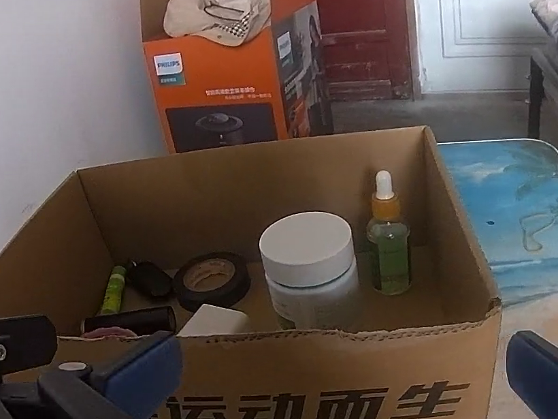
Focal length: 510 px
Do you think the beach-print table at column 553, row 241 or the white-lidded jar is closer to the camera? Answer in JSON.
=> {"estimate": "white-lidded jar"}
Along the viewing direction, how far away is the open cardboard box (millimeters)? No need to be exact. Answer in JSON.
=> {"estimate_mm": 233}
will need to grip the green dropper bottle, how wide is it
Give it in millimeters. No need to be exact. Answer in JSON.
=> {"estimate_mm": 31}
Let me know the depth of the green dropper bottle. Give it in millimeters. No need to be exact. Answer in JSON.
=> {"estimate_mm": 363}
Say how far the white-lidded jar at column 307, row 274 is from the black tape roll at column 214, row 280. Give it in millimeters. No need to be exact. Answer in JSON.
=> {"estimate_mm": 172}
